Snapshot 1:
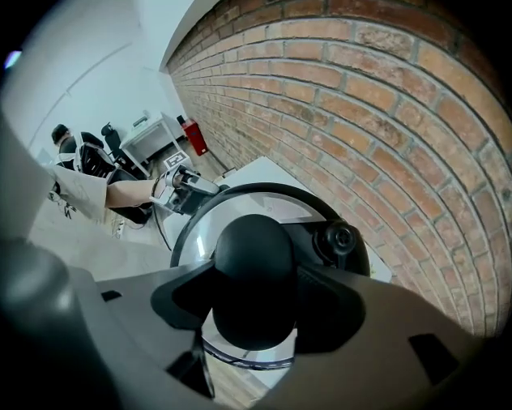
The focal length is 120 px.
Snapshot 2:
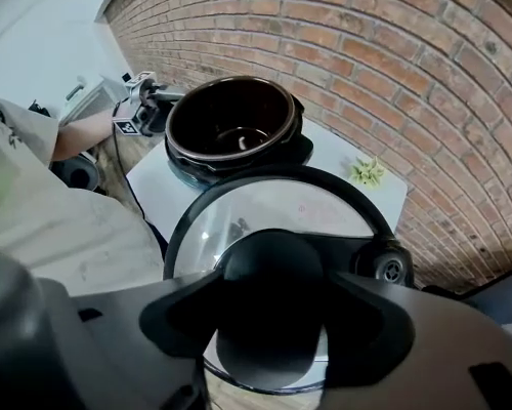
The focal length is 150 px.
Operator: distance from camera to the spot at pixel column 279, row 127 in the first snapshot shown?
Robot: 41.0cm
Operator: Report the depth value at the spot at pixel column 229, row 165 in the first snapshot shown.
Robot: 131.2cm
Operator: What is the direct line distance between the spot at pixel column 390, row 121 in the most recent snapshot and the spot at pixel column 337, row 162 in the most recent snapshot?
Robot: 19.4cm
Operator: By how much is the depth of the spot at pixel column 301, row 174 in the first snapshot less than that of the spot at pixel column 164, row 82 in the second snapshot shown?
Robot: 57.2cm
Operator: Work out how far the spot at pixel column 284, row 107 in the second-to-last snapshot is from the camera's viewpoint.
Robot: 33.0cm
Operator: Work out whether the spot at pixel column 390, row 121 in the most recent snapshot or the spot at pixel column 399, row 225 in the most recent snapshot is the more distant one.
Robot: The spot at pixel column 399, row 225 in the most recent snapshot
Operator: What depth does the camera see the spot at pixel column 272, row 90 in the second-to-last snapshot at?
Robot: 31.5cm
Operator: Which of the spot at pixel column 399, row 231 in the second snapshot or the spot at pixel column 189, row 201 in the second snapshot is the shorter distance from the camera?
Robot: The spot at pixel column 189, row 201 in the second snapshot
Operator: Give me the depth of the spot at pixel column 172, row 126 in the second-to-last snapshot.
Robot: 185.9cm
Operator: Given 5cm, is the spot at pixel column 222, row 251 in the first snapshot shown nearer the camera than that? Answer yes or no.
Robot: No
